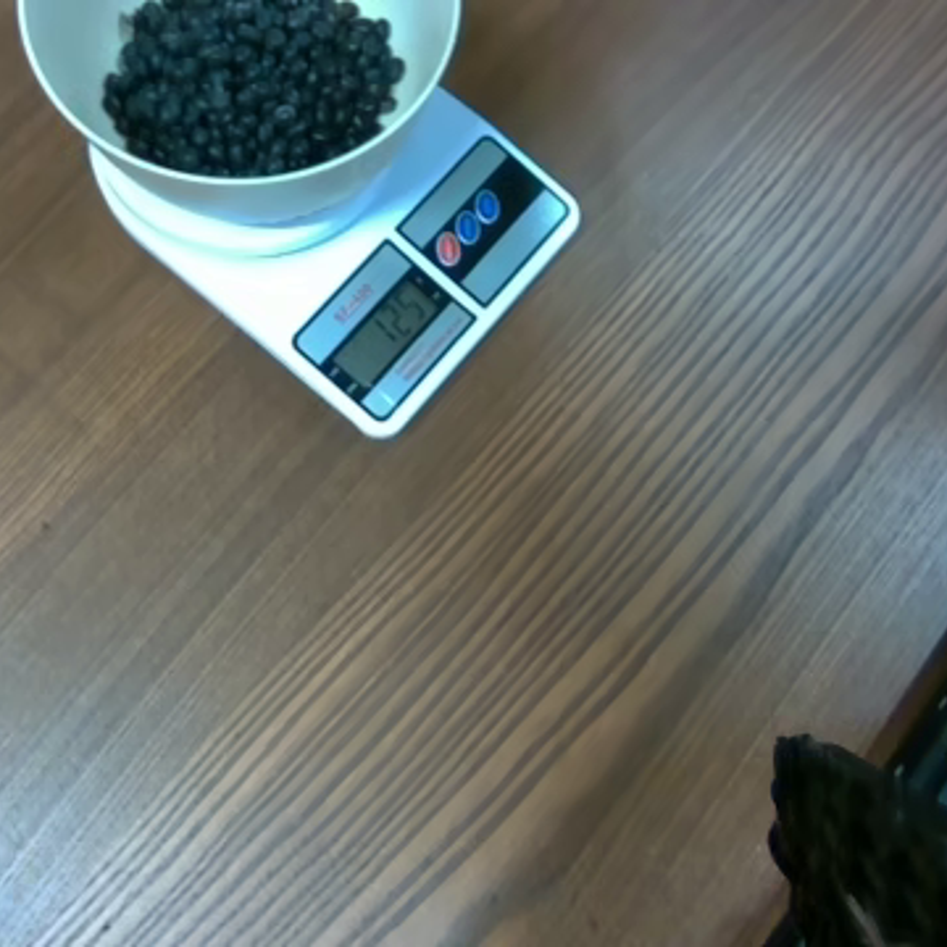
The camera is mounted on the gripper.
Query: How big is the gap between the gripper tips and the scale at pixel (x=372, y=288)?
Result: 31.4 centimeters
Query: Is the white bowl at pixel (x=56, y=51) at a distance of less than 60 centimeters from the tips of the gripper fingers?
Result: yes
